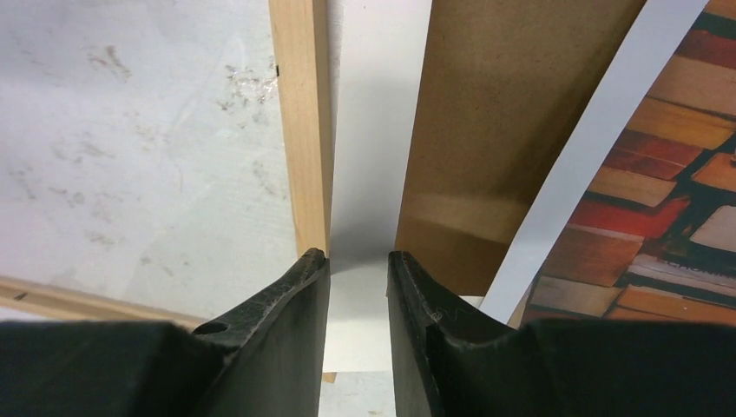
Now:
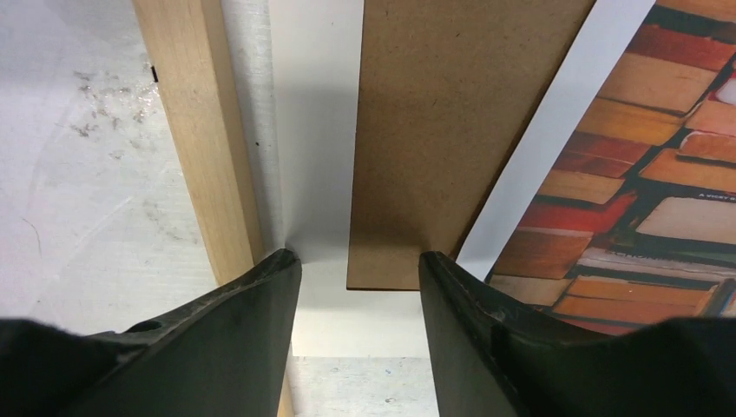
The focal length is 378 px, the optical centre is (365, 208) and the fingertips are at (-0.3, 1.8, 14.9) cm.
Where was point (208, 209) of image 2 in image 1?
[298, 172]
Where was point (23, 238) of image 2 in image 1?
[172, 178]
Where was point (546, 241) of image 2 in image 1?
[596, 243]
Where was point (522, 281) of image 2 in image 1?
[572, 285]
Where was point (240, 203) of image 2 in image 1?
[321, 170]
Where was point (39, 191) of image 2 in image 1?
[189, 146]
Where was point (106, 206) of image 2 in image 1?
[229, 162]
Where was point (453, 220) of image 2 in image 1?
[503, 212]
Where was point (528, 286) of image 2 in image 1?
[577, 292]
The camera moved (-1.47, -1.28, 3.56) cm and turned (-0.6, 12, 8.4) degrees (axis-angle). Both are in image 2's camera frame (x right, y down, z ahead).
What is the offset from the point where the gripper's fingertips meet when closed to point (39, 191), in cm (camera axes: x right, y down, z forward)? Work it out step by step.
Match in image 1: (189, 146)
Lens distortion: small, but the shift is too small to rely on once the turn is undone
Depth by eye ≈ 13.3 cm
Right of the camera ≈ -11.7 cm
Down from the camera ≈ -0.6 cm
From the fingertips = (right, down, depth) − fingertips = (-11.7, -0.6, 13.3) − (-0.3, 1.8, 14.9) = (-11.4, -2.4, -1.6) cm
Between the fingers? no
